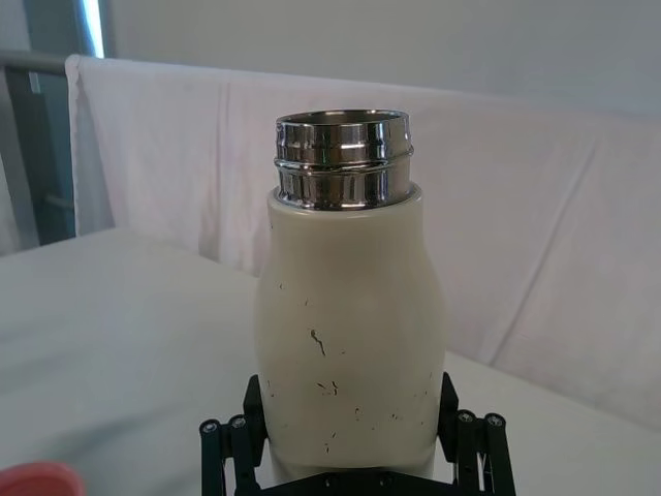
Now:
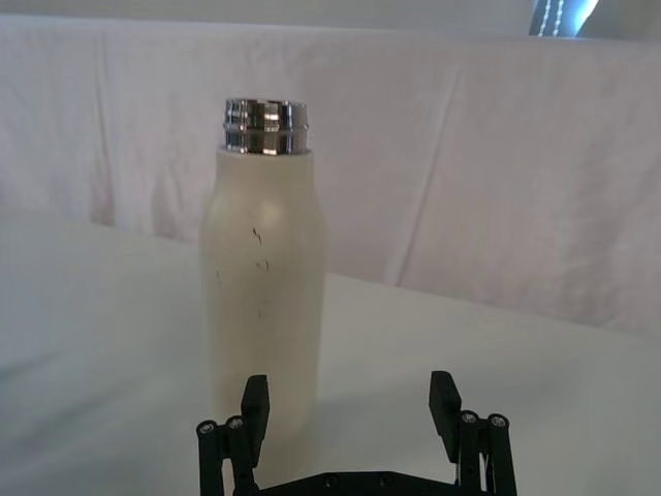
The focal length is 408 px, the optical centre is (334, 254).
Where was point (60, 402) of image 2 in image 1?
[166, 472]
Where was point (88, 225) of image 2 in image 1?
[196, 259]
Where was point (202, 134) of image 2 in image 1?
hidden
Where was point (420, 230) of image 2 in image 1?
[528, 310]
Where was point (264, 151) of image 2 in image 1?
moved
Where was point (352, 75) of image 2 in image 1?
[469, 143]
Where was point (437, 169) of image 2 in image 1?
[554, 249]
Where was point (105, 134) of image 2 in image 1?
[219, 175]
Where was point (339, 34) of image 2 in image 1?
[458, 99]
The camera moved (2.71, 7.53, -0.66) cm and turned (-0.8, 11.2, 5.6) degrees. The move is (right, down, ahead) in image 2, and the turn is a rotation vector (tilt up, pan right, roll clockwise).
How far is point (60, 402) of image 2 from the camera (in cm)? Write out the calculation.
In image 1: (166, 472)
Lens distortion: small
With the camera's turn undone = (166, 472) rotated by (0.8, -11.2, -5.6) degrees = (90, 508)
Shift in y = 508 - 402 = 106 px
Pixels from centre = 508 - 254 = 254 px
Depth = (focal length × move down - pixels from centre × move ahead) / shift = (408 × 7.53 - 254 × (-0.66)) / 106 = (3072.24 - (-167.64)) / 106 = 3239.88 / 106 = 30.6 cm
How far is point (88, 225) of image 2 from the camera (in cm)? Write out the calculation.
In image 1: (196, 259)
Lens distortion: small
With the camera's turn undone = (196, 259) rotated by (0.8, -11.2, -5.6) degrees = (101, 272)
Shift in y = 272 - 225 = 47 px
Pixels from centre = 272 - 254 = 18 px
Depth = (focal length × move down - pixels from centre × move ahead) / shift = (408 × 7.53 - 18 × (-0.66)) / 47 = (3072.24 - (-11.88)) / 47 = 3084.12 / 47 = 65.6 cm
